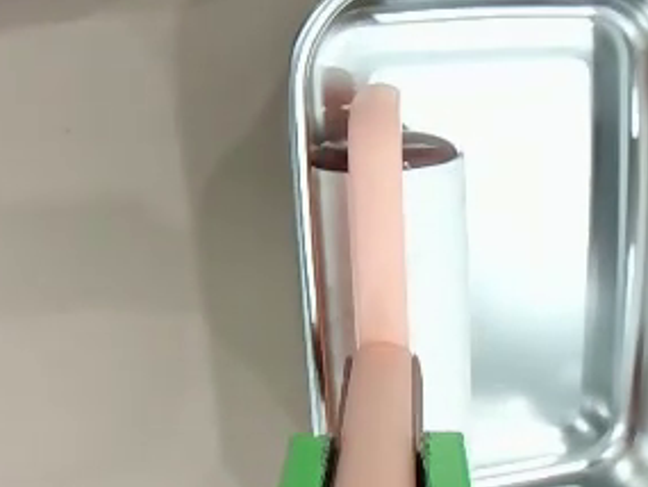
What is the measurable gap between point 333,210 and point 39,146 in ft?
0.33

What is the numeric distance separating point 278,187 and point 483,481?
0.412 feet

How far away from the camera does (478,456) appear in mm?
281

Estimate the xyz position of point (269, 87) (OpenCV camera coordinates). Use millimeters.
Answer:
(-16, -46, 239)

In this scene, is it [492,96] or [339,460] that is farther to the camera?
[492,96]

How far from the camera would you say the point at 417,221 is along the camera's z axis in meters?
0.20

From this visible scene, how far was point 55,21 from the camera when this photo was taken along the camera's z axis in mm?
226

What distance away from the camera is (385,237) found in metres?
0.18

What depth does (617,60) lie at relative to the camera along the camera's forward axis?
0.25 meters

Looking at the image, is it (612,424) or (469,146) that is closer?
(469,146)

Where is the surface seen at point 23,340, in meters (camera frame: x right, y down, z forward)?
(-0.095, 0.030, 0.249)

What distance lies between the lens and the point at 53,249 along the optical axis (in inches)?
9.58

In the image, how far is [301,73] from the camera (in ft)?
0.60

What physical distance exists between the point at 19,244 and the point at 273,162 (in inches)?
3.23

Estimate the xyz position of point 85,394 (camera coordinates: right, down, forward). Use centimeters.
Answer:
(-7.8, 4.8, 25.7)

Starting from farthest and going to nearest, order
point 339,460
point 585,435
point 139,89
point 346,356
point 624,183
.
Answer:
1. point 585,435
2. point 624,183
3. point 139,89
4. point 346,356
5. point 339,460

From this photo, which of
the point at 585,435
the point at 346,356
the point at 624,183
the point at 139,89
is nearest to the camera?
the point at 346,356

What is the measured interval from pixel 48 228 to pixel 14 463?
0.08 meters

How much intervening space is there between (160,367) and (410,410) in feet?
0.40

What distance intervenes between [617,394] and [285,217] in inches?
5.27

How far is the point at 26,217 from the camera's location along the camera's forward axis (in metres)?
0.24

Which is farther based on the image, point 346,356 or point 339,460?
point 346,356

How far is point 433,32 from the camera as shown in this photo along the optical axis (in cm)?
23.7
